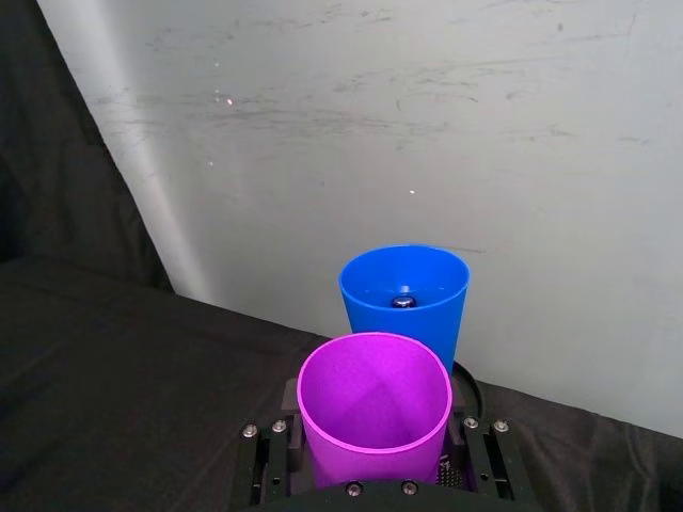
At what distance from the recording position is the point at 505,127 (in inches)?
20.92

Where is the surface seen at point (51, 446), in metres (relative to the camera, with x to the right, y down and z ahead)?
(-0.250, 0.165, 0.361)

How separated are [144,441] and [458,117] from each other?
1.670ft

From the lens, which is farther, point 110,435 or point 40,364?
point 40,364

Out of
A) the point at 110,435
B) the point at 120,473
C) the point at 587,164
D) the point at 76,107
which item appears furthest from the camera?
the point at 76,107

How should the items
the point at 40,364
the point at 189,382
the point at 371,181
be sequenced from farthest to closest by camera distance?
1. the point at 371,181
2. the point at 40,364
3. the point at 189,382

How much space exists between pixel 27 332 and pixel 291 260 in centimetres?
45.0

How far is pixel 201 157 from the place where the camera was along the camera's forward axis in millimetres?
816

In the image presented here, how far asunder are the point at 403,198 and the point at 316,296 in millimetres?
313

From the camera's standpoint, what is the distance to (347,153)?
0.66 m

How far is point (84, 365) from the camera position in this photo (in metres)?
0.45

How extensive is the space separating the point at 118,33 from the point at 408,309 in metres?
0.82

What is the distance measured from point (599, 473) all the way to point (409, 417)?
0.23 metres

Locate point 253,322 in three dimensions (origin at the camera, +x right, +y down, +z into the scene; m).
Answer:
(-0.098, 0.074, 0.474)

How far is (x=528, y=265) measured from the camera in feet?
2.01

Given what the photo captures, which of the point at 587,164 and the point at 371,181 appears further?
the point at 371,181

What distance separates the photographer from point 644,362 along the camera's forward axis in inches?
23.98

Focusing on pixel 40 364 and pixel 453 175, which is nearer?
pixel 40 364

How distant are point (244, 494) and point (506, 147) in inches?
21.02

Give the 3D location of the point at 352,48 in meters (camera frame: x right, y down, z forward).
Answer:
(0.016, -0.285, 0.571)

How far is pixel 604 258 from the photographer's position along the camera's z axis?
557mm

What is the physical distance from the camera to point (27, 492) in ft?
1.07

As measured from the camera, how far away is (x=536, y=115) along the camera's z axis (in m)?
0.51
